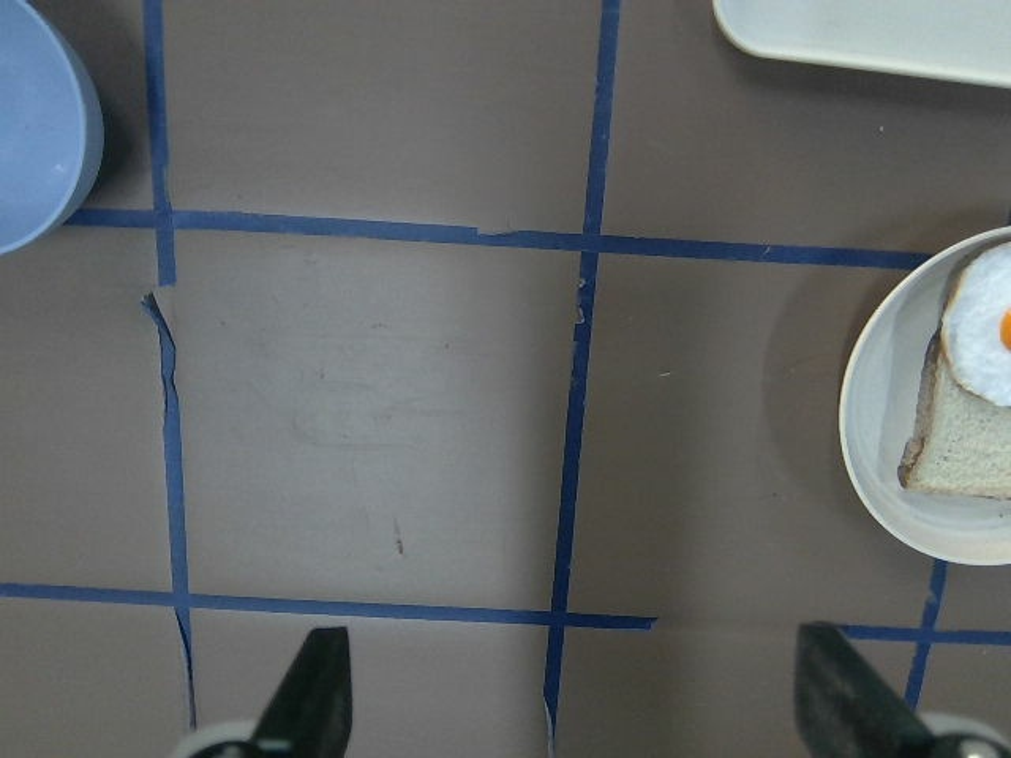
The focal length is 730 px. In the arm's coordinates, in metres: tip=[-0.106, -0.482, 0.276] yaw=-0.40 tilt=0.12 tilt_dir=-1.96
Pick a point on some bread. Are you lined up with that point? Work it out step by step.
Bread: at (956, 454)
Going straight down, the gripper lands at: (529, 370)
Offset right in the image: about 0.247 m
Offset up in the image: about -0.048 m
Image right, in the arm's axes = (cos(yaw), sin(yaw)) = (cos(-0.40), sin(-0.40)) = (0.921, -0.389)
Image up, in the arm's axes = (-sin(yaw), cos(yaw)) = (0.389, 0.921)
Move = offset right * image right + offset up * image up = 0.247 * (0.921, -0.389) + (-0.048) * (0.389, 0.921) = (0.209, -0.140) m
Goal = tip + move = (-0.106, -0.482) + (0.209, -0.140) = (0.103, -0.622) m
Distance to move = sqrt(0.209^2 + (-0.140)^2) = 0.252 m
Lined up (within 0.02 m)? 0.252 >= 0.02, so no
